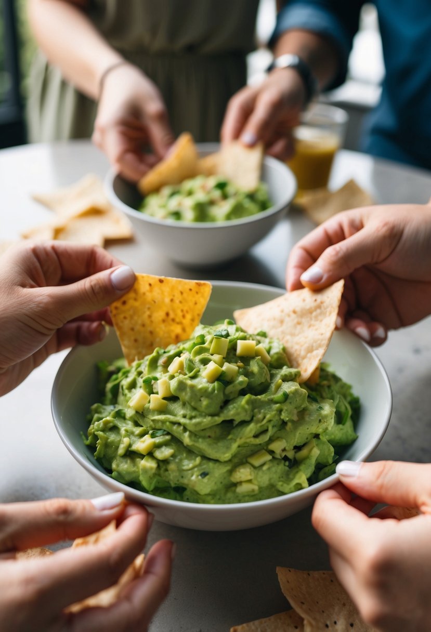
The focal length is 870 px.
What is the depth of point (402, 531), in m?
0.42
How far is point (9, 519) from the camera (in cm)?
43.0
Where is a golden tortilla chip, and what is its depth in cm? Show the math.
Location: (298, 324)
Opposite edges: (237, 324), (334, 322)
Size in pixels = √((334 - 237)² + (324 - 322)²) = 97 px
Actual size ≈ 6.0 cm
Distance from the camera = focal length × actual size / size in pixels = 870 × 6.0 / 97 = 53.8 cm
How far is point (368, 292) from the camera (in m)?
0.63
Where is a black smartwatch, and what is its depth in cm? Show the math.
Location: (300, 70)
Opposite edges: (280, 55), (316, 91)
Size in pixels = √((316 - 280)² + (91 - 55)²) = 51 px
Actual size ≈ 5.2 cm
Distance from the camera = focal length × actual size / size in pixels = 870 × 5.2 / 51 = 88.7 cm
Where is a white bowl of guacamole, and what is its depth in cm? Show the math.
Location: (213, 431)
Opposite edges: (57, 429), (388, 416)
Size in pixels = √((388 - 57)² + (429 - 416)²) = 331 px
Actual size ≈ 18.0 cm
Distance from the camera = focal length × actual size / size in pixels = 870 × 18.0 / 331 = 47.3 cm
